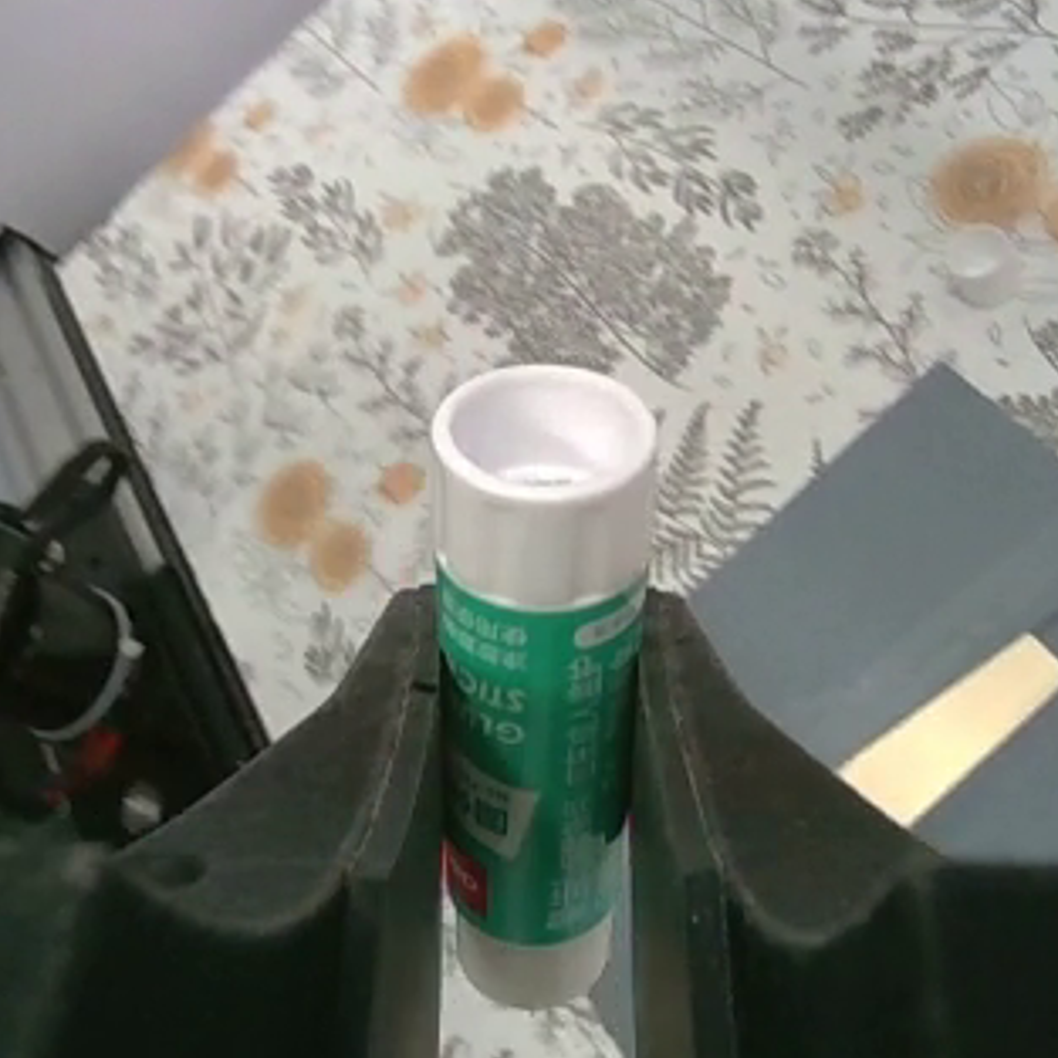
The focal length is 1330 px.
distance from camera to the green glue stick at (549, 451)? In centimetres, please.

Depth: 11.3 cm.

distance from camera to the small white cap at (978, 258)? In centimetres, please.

Depth: 44.8 cm.

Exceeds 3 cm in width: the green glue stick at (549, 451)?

Nope.

